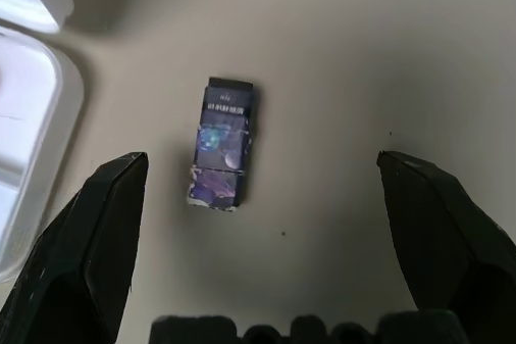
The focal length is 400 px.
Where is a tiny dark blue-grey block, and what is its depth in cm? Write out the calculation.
Position in the image: (222, 145)
Endpoints: (215, 209), (233, 79)
Size in the image = √((233 − 215)² + (209 − 79)²) = 131 px
Physical size ≈ 4.3 cm
Distance from the camera = focal length × physical size / size in the image = 400 × 4.3 / 131 = 13.1 cm
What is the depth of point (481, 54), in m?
0.138
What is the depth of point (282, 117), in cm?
14.1
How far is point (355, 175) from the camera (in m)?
0.140
